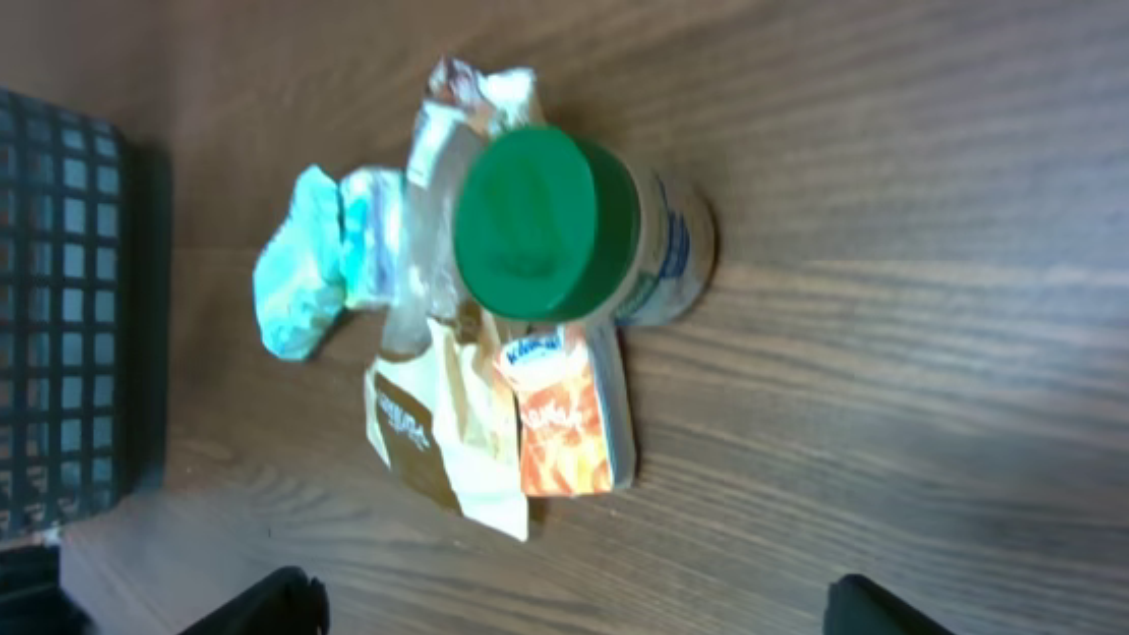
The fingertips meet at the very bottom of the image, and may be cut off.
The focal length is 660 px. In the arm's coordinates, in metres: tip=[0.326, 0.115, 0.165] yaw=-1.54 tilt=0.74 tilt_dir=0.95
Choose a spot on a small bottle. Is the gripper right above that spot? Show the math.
Small bottle: pixel (582, 235)
Spot straight below the gripper: (871, 461)
Gap right in the picture ≈ -0.067 m
Gap up in the picture ≈ 0.074 m
Picture right, in the arm's axes = (cos(yaw), sin(yaw)) = (cos(-1.54), sin(-1.54)) = (0.031, -1.000)
Picture up, in the arm's axes = (-sin(yaw), cos(yaw)) = (1.000, 0.031)
Move = gap right · picture right + gap up · picture up = -0.067 · (0.031, -1.000) + 0.074 · (1.000, 0.031) = (0.072, 0.069) m
New position = tip + move = (0.326, 0.115) + (0.072, 0.069) = (0.398, 0.184) m
Distance to move = √(0.072² + 0.069²) = 0.100 m
Lined up (within 0.02 m)? 0.100 ≥ 0.02, so no
